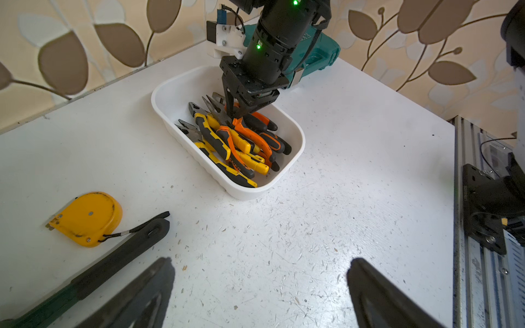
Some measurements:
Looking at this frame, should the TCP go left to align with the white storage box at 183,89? yes
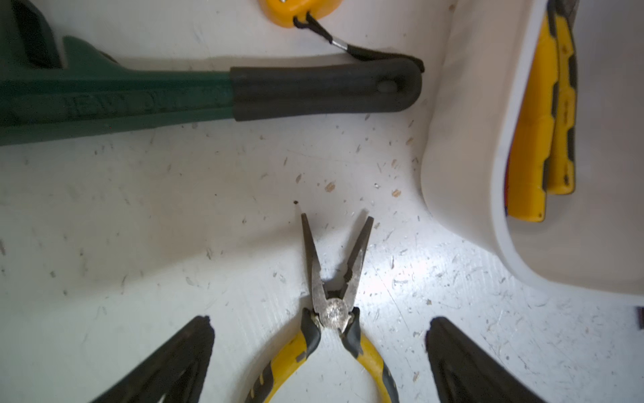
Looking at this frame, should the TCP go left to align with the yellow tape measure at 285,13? yes
